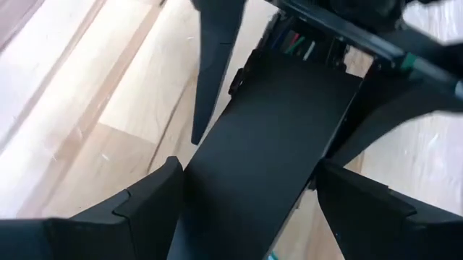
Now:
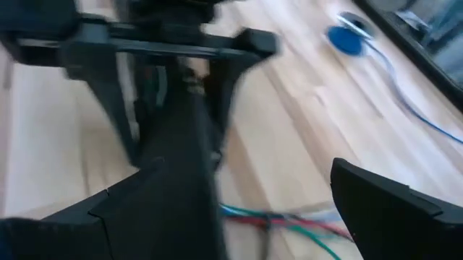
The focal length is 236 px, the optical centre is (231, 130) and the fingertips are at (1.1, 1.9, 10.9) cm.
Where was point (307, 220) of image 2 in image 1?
out of view
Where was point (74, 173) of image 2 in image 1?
[160, 115]
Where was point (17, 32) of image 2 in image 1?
out of view
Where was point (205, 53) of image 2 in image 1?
[377, 49]
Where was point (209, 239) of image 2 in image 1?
out of view
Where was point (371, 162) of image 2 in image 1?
out of view
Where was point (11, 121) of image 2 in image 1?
[144, 38]
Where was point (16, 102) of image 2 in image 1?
[158, 21]
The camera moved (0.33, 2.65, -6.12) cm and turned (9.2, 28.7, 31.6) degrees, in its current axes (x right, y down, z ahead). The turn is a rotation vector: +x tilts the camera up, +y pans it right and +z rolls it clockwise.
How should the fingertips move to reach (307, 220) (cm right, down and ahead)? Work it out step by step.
Match in image 1: out of view, so can't triangulate
Depth ≈ 21.1 cm
Right of the camera = (x - centre x) · depth / focal length = (307 - 231) · 21.1 / 236 = 6.8 cm
Down from the camera = (y - centre y) · depth / focal length = (220 - 130) · 21.1 / 236 = 8.0 cm
Offset = (right, down, depth) - fingertips = (6.8, 8.0, 21.1) - (1.1, 1.9, 10.9) = (5.7, 6.1, 10.2) cm
Between the fingers? no
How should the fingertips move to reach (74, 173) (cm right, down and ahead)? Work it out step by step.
Match in image 1: (160, 115)
Lens distortion: small
With the camera's turn undone = (160, 115) rotated by (-9.2, -28.7, -31.6) degrees = (12, 249)
Parallax in y = 249 - 173 = 76 px
Pixels from centre = 249 - 130 = 119 px
Depth = (focal length · move down - pixels from centre · move ahead) / parallax = (236 · 2.65 - 119 · (-6.12)) / 76 = (625.4 - (-728.28)) / 76 = 1353.68 / 76 = 17.8 cm
Right of the camera ≈ -12.0 cm
Down from the camera ≈ 3.3 cm
Offset = (right, down, depth) - fingertips = (-12.0, 3.3, 17.8) - (1.1, 1.9, 10.9) = (-13.1, 1.4, 6.9) cm
Between the fingers? no
